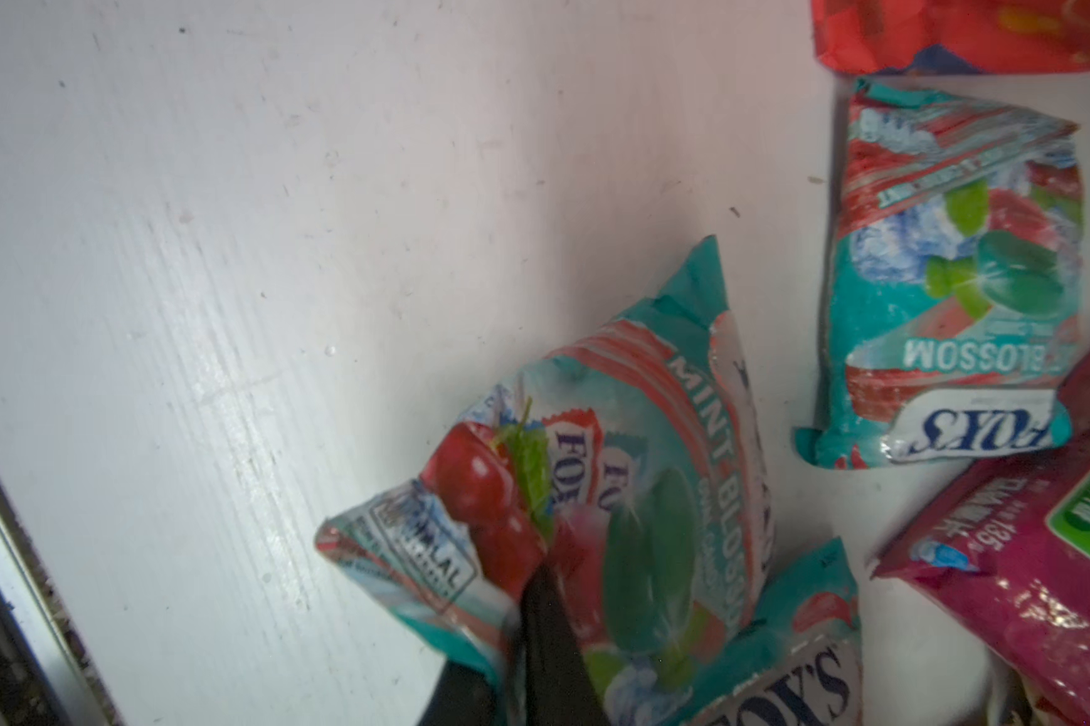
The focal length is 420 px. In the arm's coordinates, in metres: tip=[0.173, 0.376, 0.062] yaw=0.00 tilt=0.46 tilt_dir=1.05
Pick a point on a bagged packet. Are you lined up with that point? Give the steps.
Bagged packet: pixel (952, 335)
Going straight down, the gripper lands at: (509, 584)
Error right in the image: about 0.172 m
Error up in the image: about 0.049 m
Image right, in the arm's axes = (cos(yaw), sin(yaw)) = (cos(0.00), sin(0.00)) = (1.000, 0.000)
Image up, in the arm's axes = (-sin(yaw), cos(yaw)) = (0.000, 1.000)
Move = error right * image right + error up * image up = 0.172 * (1.000, 0.000) + 0.049 * (0.000, 1.000) = (0.172, 0.049) m
Target = tip + move = (0.173, 0.376) + (0.172, 0.049) = (0.345, 0.425) m
Distance to move = sqrt(0.172^2 + 0.049^2) = 0.179 m
Lined up (within 0.02 m)? 0.179 >= 0.02, so no
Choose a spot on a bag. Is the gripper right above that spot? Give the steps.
Bag: pixel (894, 22)
Going straight down, the gripper lands at: (509, 584)
Error right in the image: about 0.145 m
Error up in the image: about 0.151 m
Image right, in the arm's axes = (cos(yaw), sin(yaw)) = (cos(0.00), sin(0.00)) = (1.000, 0.000)
Image up, in the arm's axes = (-sin(yaw), cos(yaw)) = (0.000, 1.000)
Move = error right * image right + error up * image up = 0.145 * (1.000, 0.000) + 0.151 * (0.000, 1.000) = (0.145, 0.151) m
Target = tip + move = (0.173, 0.376) + (0.145, 0.151) = (0.318, 0.527) m
Distance to move = sqrt(0.145^2 + 0.151^2) = 0.209 m
Lined up (within 0.02 m)? 0.209 >= 0.02, so no
